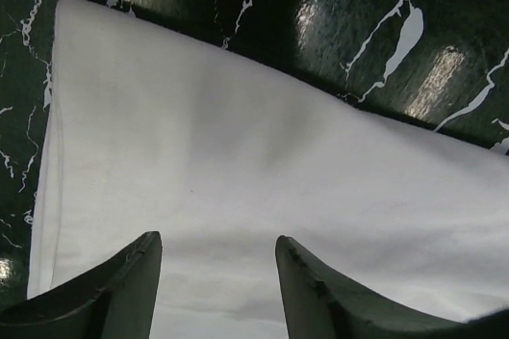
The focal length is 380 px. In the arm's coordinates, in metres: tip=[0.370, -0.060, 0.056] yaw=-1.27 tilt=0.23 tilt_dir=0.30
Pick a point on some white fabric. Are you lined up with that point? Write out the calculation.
White fabric: pixel (180, 139)
Spot straight below the gripper: (220, 185)
Gap right in the picture ≈ -0.019 m
Gap up in the picture ≈ 0.024 m
Picture right, in the arm's axes = (cos(yaw), sin(yaw)) = (cos(-1.27), sin(-1.27)) = (0.296, -0.955)
Picture up, in the arm's axes = (-sin(yaw), cos(yaw)) = (0.955, 0.296)
Move = gap right × picture right + gap up × picture up = -0.019 × (0.296, -0.955) + 0.024 × (0.955, 0.296) = (0.017, 0.025) m
Goal = tip + move = (0.370, -0.060) + (0.017, 0.025) = (0.387, -0.035) m
Distance to move = √(0.017² + 0.025²) = 0.030 m
Lined up (within 0.02 m)? 0.030 ≥ 0.02, so no
